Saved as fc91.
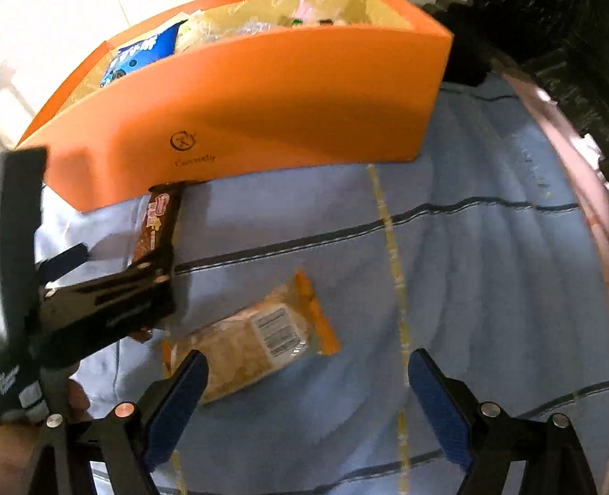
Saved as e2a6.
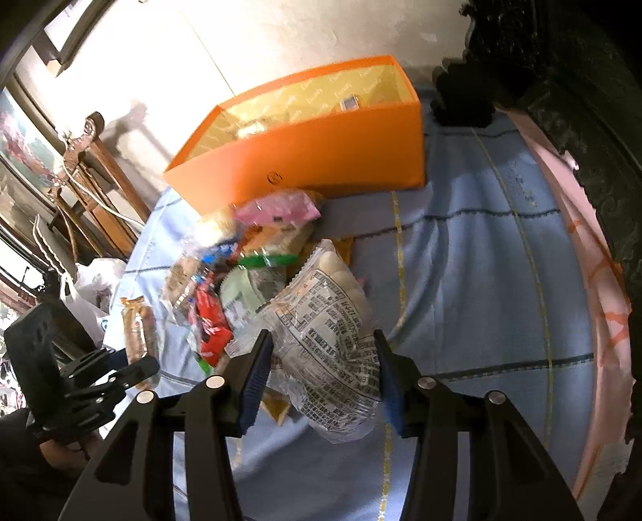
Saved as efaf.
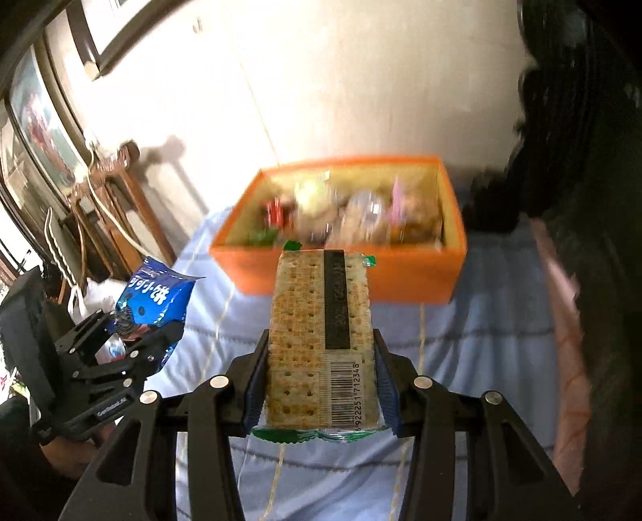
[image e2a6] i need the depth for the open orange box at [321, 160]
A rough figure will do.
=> 25 centimetres
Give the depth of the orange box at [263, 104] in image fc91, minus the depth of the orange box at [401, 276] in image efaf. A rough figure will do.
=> -13 centimetres
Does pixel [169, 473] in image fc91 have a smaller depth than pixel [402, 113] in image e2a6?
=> Yes
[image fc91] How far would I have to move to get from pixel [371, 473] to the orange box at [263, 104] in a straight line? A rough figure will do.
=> 23 centimetres
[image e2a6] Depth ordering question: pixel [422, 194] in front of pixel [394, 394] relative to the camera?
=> No
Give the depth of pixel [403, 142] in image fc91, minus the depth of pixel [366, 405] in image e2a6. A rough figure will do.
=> 9 centimetres
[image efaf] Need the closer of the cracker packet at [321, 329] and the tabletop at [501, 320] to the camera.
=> The cracker packet
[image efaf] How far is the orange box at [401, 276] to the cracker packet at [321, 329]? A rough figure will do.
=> 21 centimetres
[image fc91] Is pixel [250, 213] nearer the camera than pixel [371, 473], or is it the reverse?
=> Pixel [371, 473]
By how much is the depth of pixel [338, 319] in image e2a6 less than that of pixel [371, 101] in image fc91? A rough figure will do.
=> 5 centimetres
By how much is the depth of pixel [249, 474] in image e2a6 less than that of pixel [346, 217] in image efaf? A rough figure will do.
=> 20 centimetres
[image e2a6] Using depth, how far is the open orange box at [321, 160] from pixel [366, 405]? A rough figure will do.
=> 24 centimetres
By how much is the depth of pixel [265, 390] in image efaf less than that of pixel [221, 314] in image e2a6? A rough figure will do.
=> 12 centimetres
